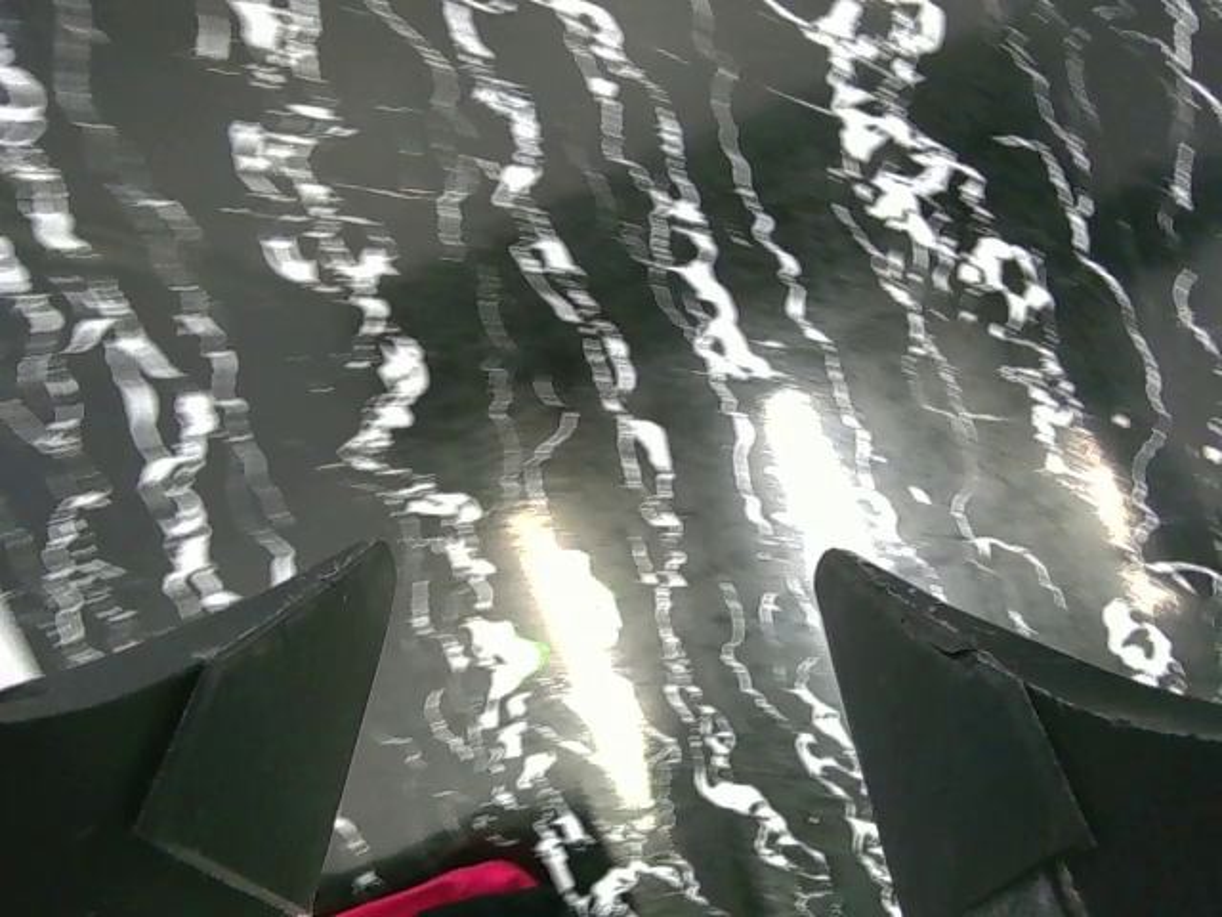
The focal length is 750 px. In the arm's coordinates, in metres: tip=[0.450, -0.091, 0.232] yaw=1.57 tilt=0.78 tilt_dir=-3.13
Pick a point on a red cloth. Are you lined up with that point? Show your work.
Red cloth: at (499, 877)
Going straight down, the gripper lands at: (613, 467)
Gap right in the image ≈ -0.055 m
Gap up in the image ≈ -0.211 m
Image right, in the arm's axes = (cos(yaw), sin(yaw)) = (cos(1.57), sin(1.57)) = (0.001, 1.000)
Image up, in the arm's axes = (-sin(yaw), cos(yaw)) = (-1.000, 0.001)
Move = gap right · image right + gap up · image up = -0.055 · (0.001, 1.000) + (-0.211) · (-1.000, 0.001) = (0.211, -0.055) m
Target = tip + move = (0.450, -0.091) + (0.211, -0.055) = (0.661, -0.146) m
Distance to move = √(0.211² + (-0.055)²) = 0.218 m
Lined up (within 0.02 m)? 0.218 ≥ 0.02, so no
